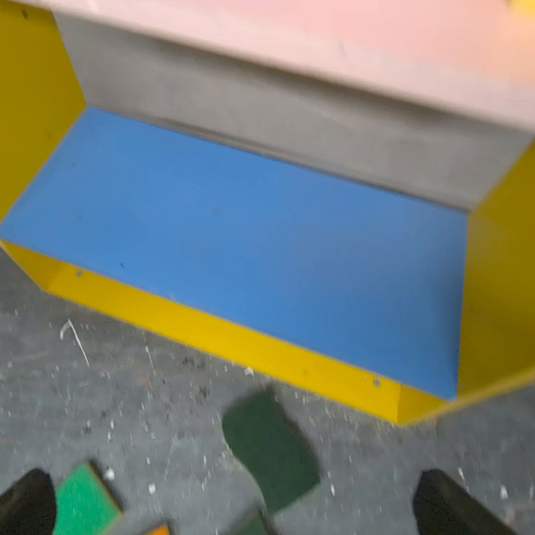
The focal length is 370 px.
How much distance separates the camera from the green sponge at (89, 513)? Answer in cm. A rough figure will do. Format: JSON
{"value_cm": 39}
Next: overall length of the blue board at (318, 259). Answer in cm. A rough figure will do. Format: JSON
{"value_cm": 48}
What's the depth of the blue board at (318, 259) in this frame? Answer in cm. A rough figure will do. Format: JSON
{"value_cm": 39}
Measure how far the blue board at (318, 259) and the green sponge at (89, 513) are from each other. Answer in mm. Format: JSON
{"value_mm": 348}
